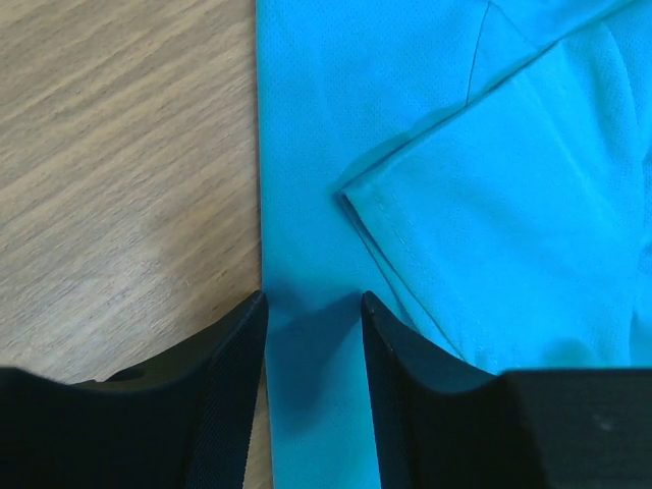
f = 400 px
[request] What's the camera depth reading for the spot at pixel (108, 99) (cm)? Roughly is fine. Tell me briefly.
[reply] The distance from the camera to the spot at pixel (108, 99) is 13 cm.
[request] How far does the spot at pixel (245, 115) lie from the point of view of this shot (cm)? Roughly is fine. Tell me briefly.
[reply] Looking through the camera, the spot at pixel (245, 115) is about 14 cm away.
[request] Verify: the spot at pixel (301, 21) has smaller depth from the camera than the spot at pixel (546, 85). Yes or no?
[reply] yes
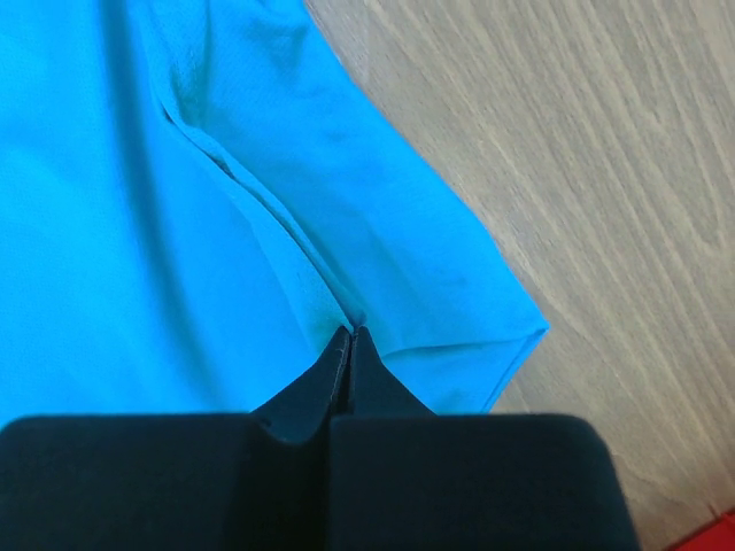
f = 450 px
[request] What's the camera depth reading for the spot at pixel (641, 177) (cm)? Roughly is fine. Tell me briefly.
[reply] The distance from the camera to the spot at pixel (641, 177) is 20 cm.
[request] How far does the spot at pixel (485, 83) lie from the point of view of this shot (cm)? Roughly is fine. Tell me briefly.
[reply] Looking through the camera, the spot at pixel (485, 83) is about 19 cm away.
